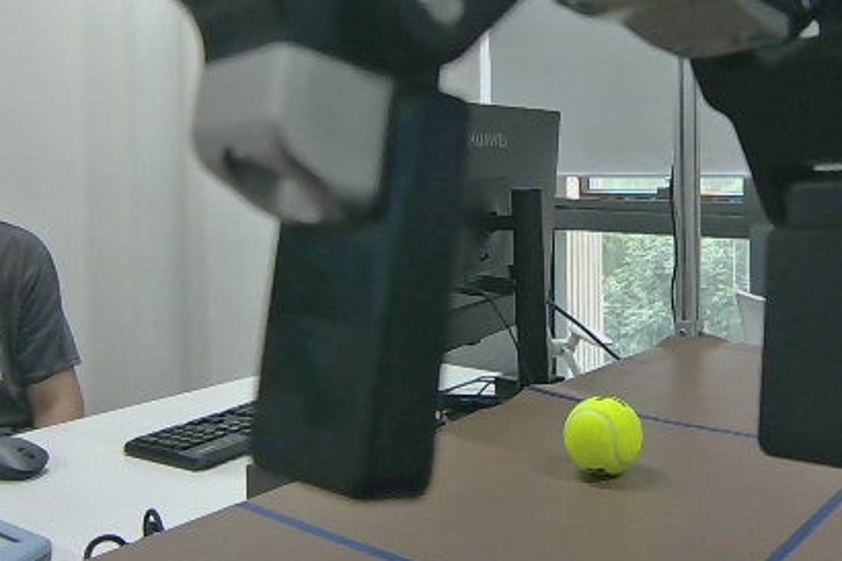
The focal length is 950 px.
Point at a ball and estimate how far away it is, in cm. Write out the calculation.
Position in the image: (602, 426)
Edges: (563, 436), (641, 436)
Apparent size = 641 - 563 = 78 px
True size ~ 6.8 cm
Depth = focal length * true size / apparent size = 950 * 6.8 / 78 = 82.8 cm
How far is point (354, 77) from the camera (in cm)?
11.2
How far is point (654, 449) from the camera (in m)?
0.905
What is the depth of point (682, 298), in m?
1.390
